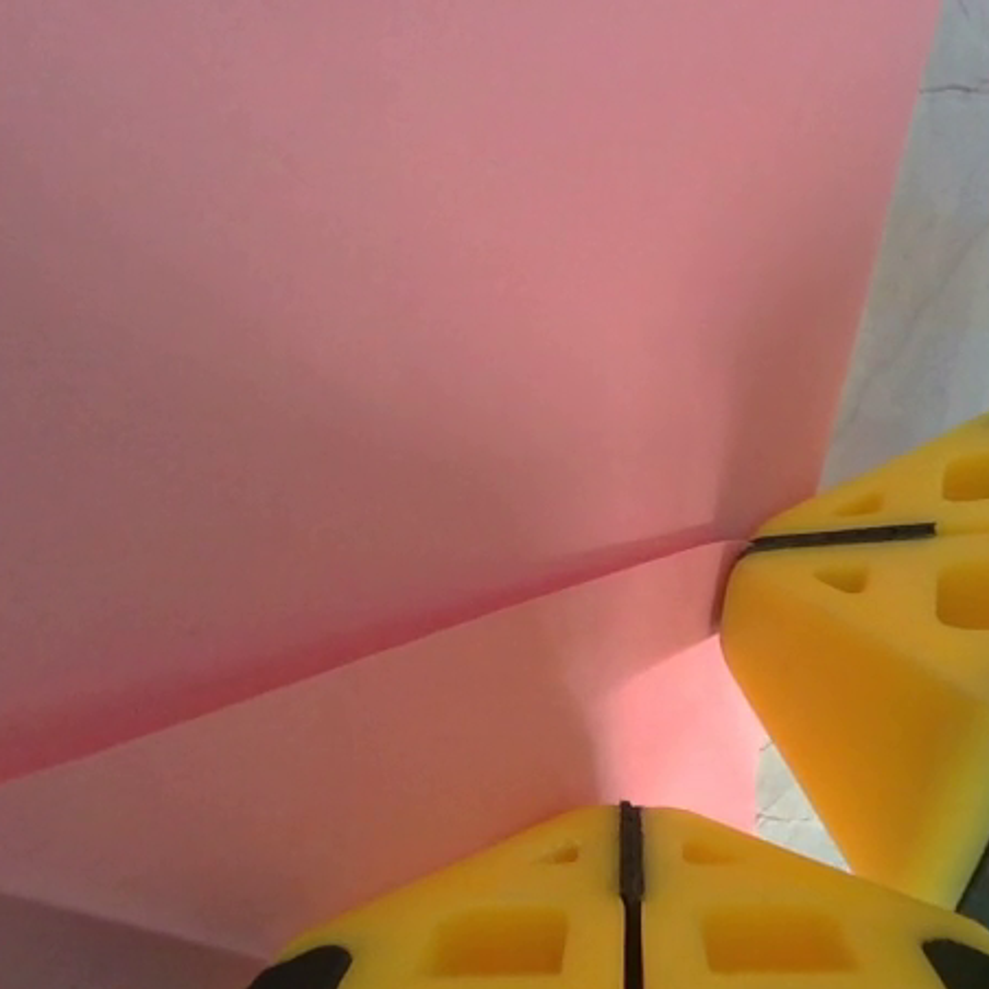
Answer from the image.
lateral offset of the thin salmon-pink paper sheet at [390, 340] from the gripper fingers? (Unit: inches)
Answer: Left 0.7 inches
